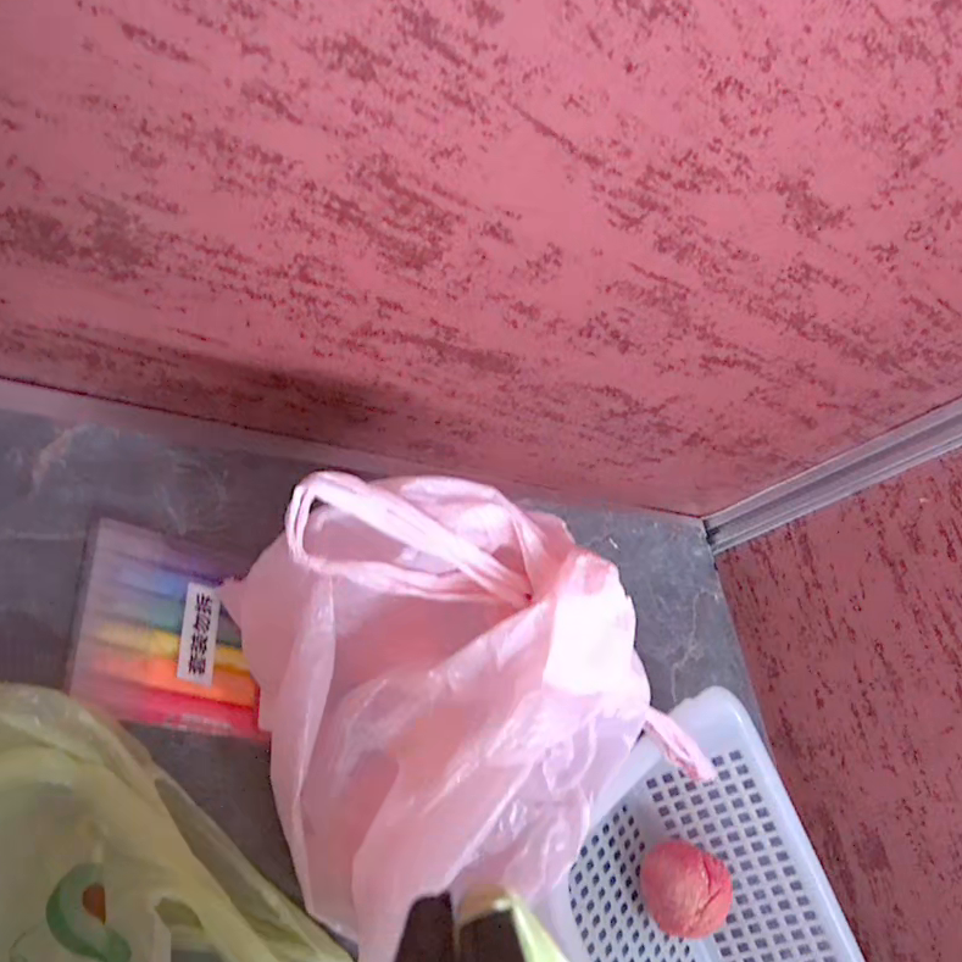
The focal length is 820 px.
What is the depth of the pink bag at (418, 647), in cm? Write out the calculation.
True size ≈ 22.6 cm
Endpoints: (334, 472), (537, 895)
Size in pixels = sqrt((537 - 334)^2 + (895 - 472)^2) = 469 px
Distance = focal length * true size / size in pixels = 820 * 22.6 / 469 = 39.5 cm
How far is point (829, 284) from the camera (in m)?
0.529
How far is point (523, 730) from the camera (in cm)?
37.9
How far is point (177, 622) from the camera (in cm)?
43.6
